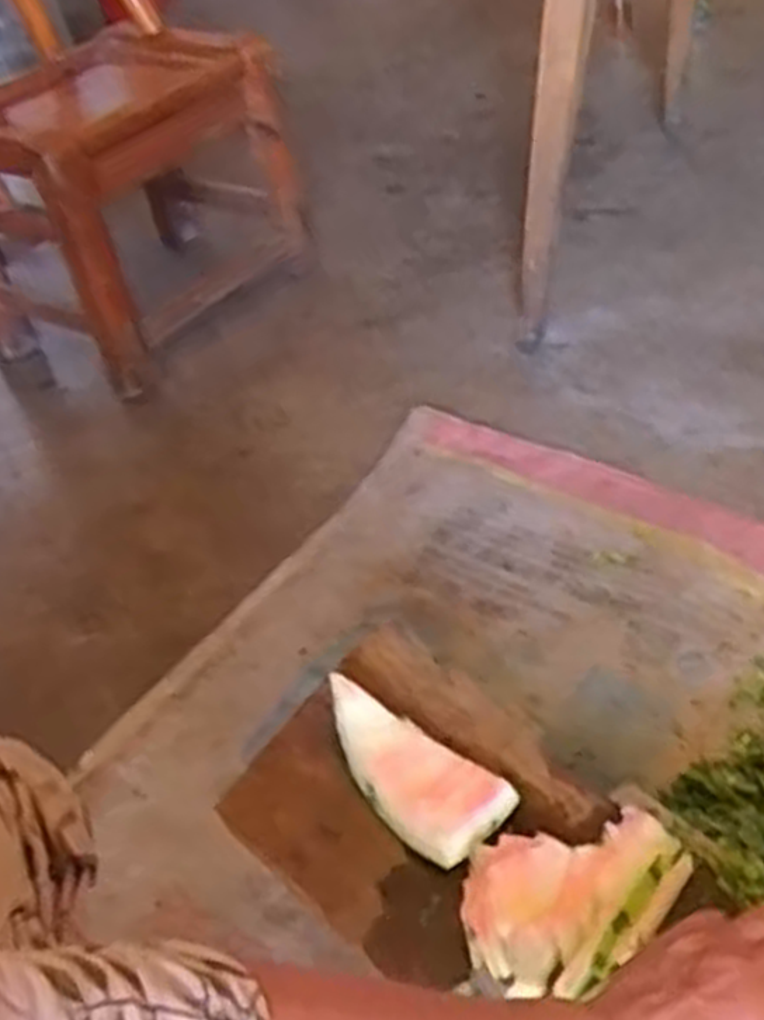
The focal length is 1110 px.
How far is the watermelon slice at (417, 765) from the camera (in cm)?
63.6
